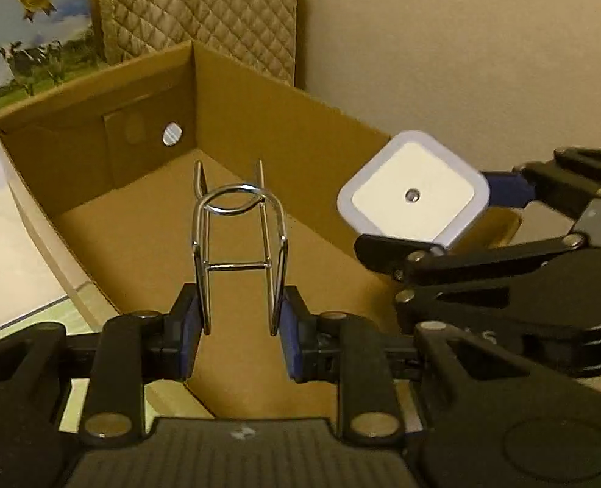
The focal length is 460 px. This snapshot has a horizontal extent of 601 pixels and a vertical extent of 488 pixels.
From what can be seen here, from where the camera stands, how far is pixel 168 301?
345 mm

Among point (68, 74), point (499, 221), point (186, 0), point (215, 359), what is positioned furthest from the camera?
point (186, 0)

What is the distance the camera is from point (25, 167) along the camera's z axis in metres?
0.325

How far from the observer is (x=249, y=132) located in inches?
15.90

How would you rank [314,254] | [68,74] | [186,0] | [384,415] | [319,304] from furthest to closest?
1. [186,0]
2. [68,74]
3. [314,254]
4. [319,304]
5. [384,415]

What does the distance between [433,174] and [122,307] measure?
0.809ft

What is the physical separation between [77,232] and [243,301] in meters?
0.163

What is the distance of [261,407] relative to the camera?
0.297m

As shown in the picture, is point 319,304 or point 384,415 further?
point 319,304

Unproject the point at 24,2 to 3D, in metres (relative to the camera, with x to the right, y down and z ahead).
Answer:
(-0.305, -0.264, 0.387)

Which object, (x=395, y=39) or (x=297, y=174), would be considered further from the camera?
(x=395, y=39)

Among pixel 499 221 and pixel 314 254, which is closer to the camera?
pixel 499 221

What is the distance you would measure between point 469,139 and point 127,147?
594 mm

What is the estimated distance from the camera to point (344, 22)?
81.6 cm

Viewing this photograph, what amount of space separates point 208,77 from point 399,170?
25.4 cm

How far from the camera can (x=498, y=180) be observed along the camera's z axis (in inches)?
8.24

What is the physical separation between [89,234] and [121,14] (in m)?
0.392

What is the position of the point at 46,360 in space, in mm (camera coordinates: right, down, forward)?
(-48, 24, 76)

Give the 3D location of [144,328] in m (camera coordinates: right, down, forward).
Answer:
(-0.036, 0.021, 0.102)

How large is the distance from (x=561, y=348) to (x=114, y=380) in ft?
0.364

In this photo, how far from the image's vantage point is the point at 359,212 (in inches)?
8.73

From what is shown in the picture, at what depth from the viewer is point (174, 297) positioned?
1.142ft

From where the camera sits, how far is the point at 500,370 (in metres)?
0.082
